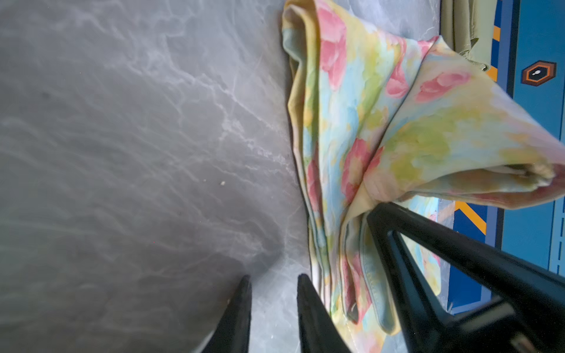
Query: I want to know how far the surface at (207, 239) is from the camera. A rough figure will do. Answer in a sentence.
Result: The camera is separated from the surface at (207, 239) by 8cm.
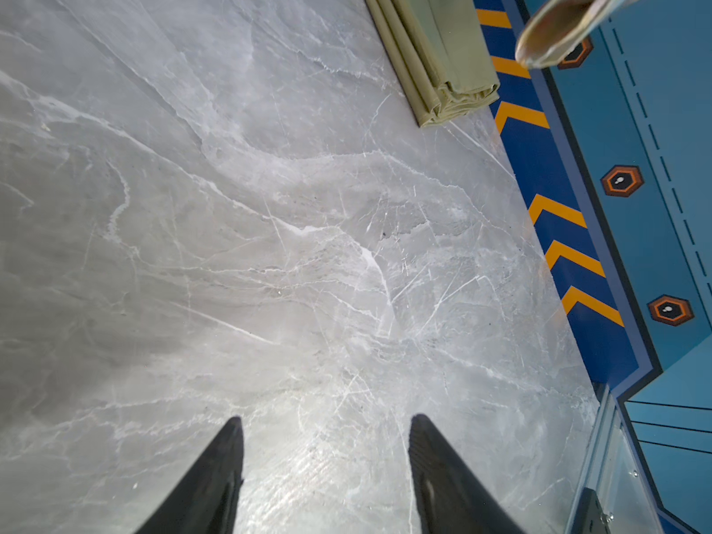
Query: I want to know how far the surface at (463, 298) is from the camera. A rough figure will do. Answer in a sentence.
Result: The camera is separated from the surface at (463, 298) by 34cm.
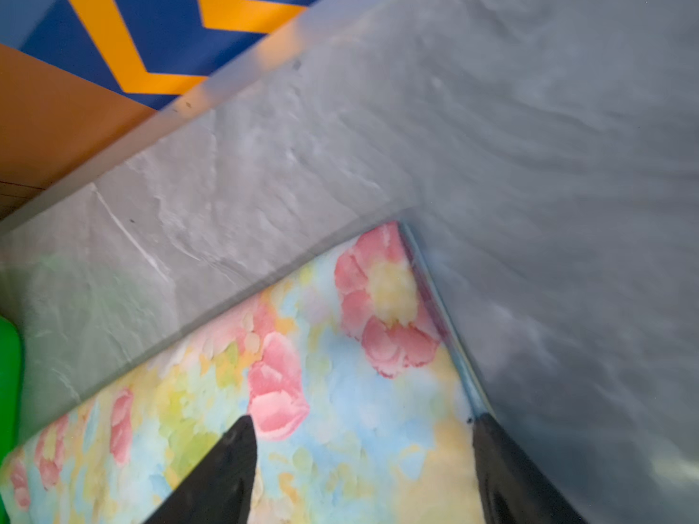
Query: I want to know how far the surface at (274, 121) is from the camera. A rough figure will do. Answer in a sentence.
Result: The camera is separated from the surface at (274, 121) by 15cm.
